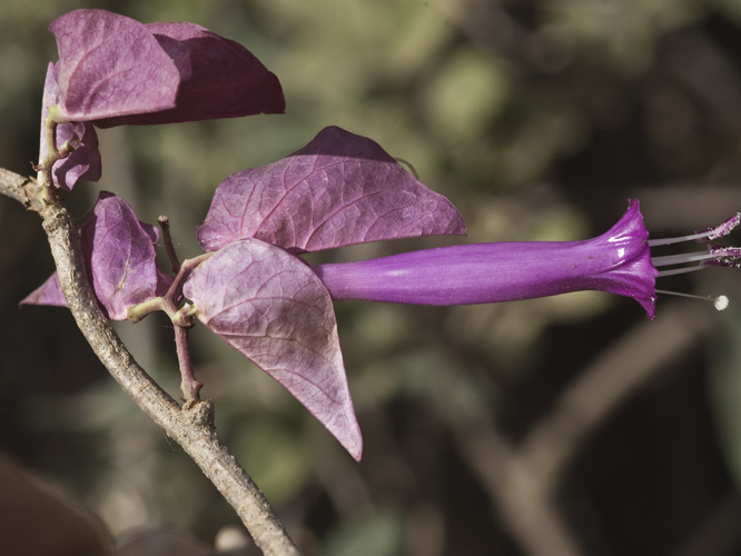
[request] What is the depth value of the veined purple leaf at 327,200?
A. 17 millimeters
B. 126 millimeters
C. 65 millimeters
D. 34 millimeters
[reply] B
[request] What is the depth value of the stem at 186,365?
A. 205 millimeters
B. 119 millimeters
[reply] B
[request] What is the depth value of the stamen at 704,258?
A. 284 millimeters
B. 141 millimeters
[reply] B
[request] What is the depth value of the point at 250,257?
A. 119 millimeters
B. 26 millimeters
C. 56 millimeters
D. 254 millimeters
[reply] A
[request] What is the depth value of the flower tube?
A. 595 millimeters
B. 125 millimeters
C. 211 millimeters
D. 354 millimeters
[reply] B
